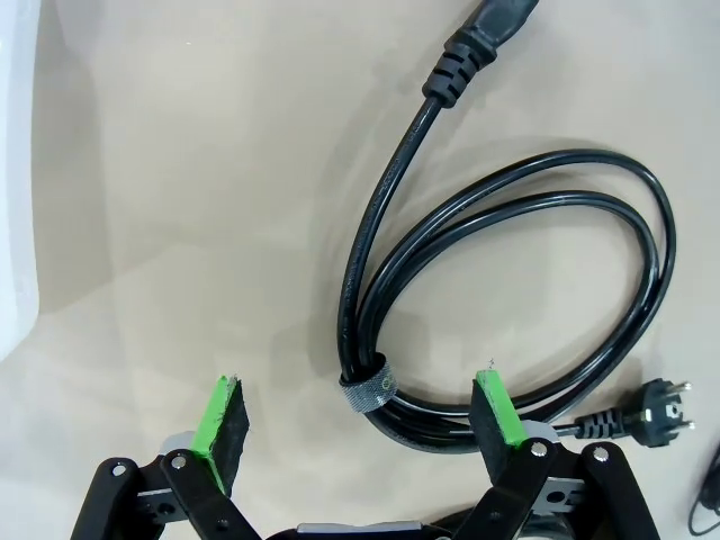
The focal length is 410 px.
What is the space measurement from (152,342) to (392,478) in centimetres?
12.2

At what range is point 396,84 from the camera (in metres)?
0.134

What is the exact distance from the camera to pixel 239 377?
0.156 m

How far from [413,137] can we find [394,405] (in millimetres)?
101

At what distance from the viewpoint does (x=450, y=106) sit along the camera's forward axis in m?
0.125

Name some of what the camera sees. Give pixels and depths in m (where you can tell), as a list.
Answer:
- two-pin plug [663,411]: 0.153 m
- power cable [672,242]
- grey strap [369,392]: 0.144 m

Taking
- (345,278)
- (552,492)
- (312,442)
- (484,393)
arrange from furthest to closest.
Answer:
(312,442)
(345,278)
(484,393)
(552,492)

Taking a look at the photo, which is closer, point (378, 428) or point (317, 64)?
point (317, 64)

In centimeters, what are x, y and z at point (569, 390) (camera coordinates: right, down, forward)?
(9.9, 5.4, 17.0)

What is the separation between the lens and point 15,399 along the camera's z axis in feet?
0.496

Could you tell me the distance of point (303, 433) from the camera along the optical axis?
16.5 cm

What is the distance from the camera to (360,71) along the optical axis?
0.132 meters

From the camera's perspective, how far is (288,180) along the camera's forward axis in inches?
5.50

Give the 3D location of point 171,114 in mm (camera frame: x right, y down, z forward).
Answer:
(-68, -59, 130)

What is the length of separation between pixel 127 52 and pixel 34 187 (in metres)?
0.068

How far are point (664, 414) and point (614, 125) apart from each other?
140 millimetres

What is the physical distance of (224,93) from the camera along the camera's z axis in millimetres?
130

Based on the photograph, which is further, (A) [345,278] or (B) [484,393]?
(A) [345,278]
